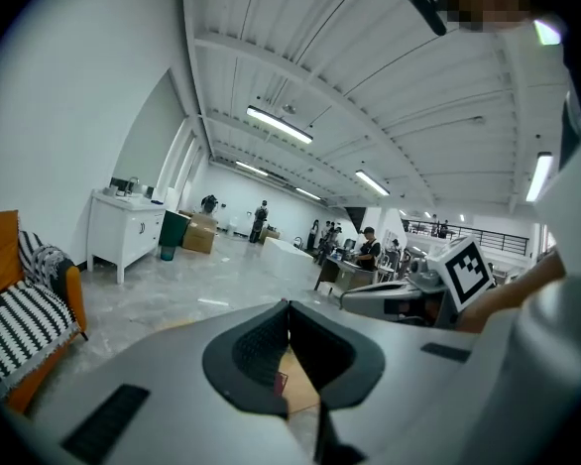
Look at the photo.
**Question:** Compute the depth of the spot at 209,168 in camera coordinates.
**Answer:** 4.30 meters.

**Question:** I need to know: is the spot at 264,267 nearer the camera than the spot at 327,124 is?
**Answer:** No.

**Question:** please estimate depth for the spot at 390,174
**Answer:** 2.98 meters.

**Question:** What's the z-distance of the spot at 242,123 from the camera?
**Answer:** 2.79 meters.

